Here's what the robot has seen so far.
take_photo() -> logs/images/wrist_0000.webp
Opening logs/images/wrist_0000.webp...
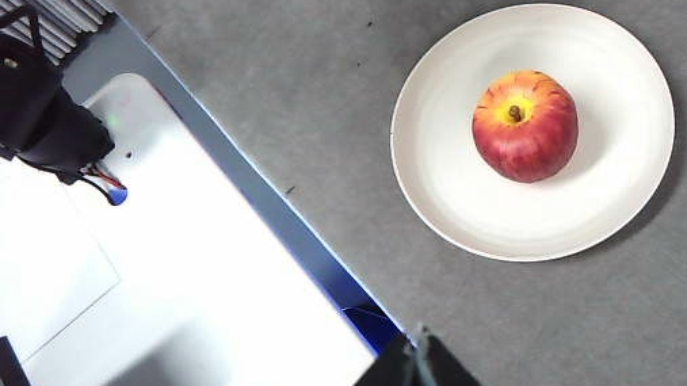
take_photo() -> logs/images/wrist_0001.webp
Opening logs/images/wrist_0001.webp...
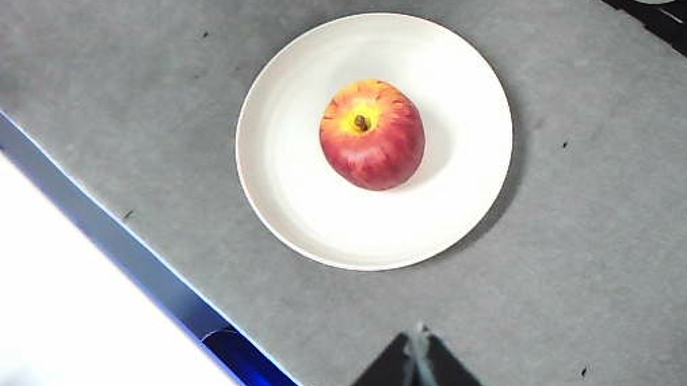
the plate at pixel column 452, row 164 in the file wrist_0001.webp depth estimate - 45 centimetres
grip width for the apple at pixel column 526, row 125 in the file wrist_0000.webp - 7 centimetres
